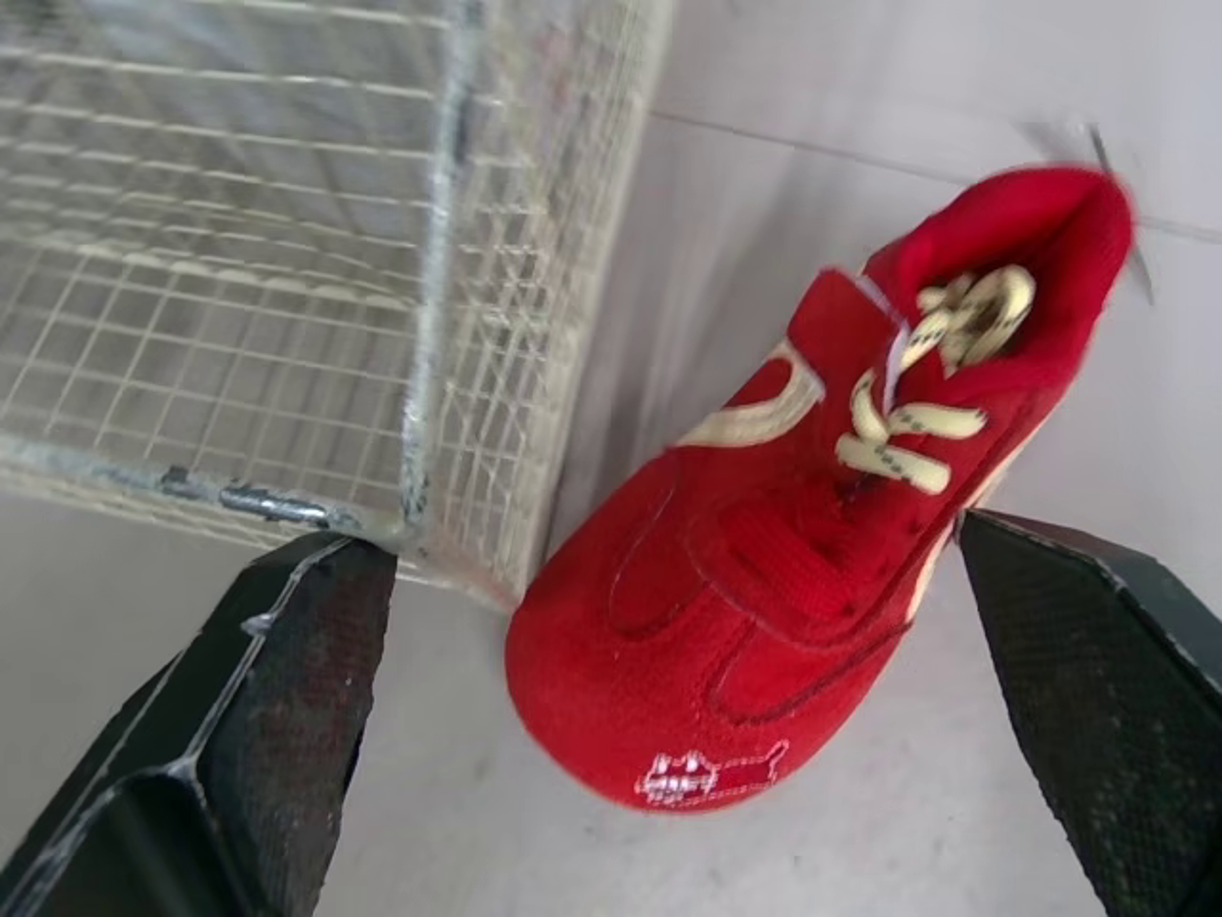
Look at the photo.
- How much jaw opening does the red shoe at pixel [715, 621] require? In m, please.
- 0.05 m
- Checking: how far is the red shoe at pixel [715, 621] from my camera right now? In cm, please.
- 15 cm
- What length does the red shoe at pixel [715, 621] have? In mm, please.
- 165 mm
